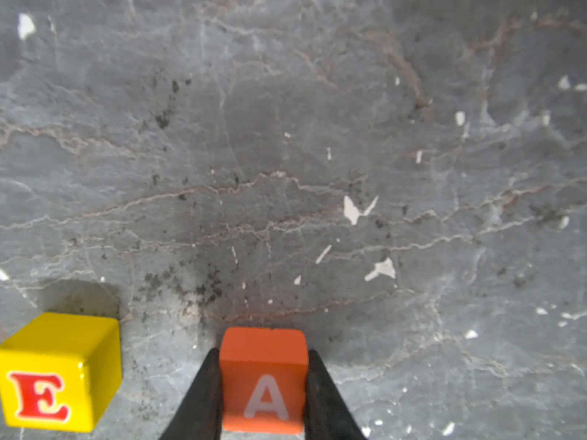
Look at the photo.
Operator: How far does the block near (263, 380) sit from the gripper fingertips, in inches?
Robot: approx. 0.5 inches
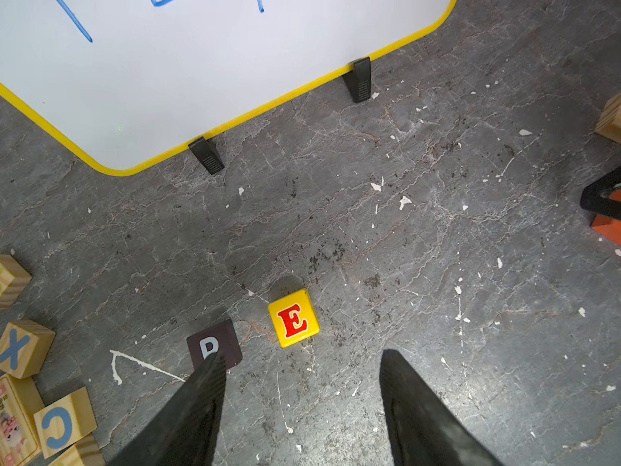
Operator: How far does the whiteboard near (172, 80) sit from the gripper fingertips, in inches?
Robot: approx. 7.0 inches
